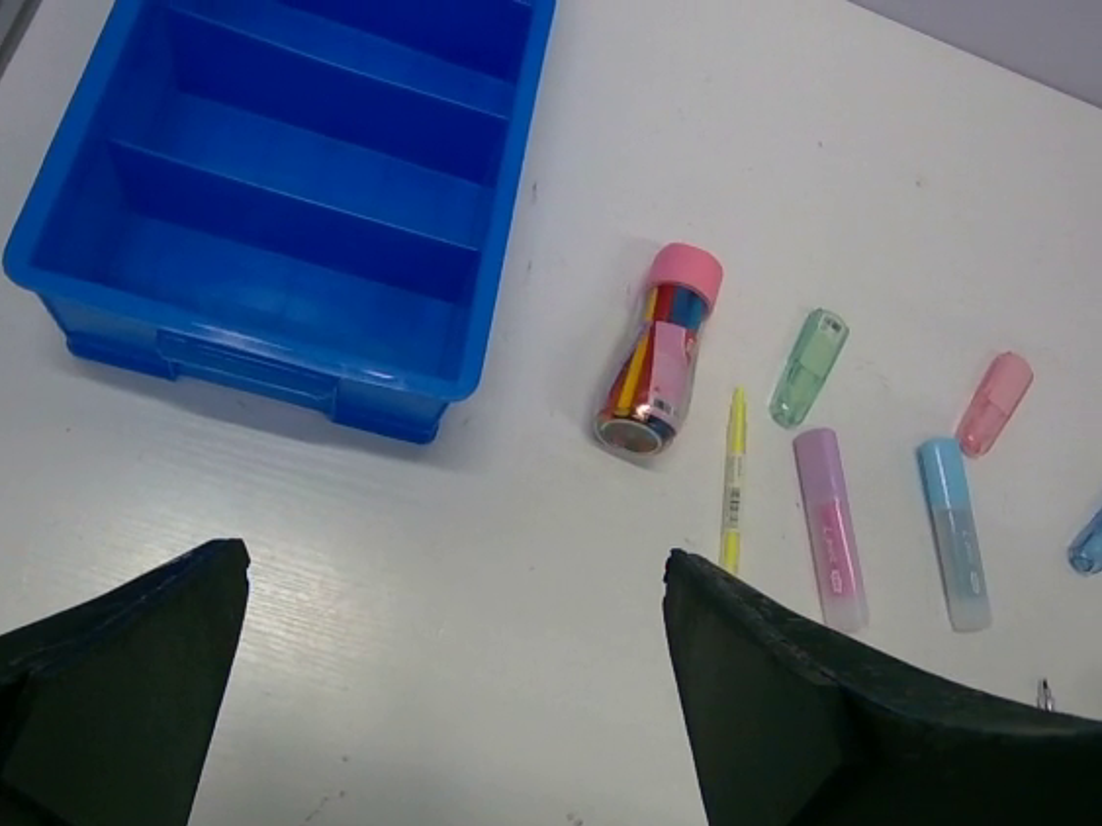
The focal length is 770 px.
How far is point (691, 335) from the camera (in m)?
0.426
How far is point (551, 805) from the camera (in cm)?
37.8
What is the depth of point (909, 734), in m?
0.063
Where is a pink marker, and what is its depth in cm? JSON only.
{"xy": [1010, 376], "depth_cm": 50.7}
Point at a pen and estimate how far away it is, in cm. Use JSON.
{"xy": [736, 449], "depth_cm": 45.0}
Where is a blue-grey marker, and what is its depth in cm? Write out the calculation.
Pixel: (944, 474)
Edge pixels: (937, 438), (972, 631)
Size in the image = √((972 - 937)² + (631 - 438)²) = 196 px
True size ≈ 11.8 cm
Distance from the camera = focal length · true size / size in the image = 770 · 11.8 / 196 = 46.4 cm
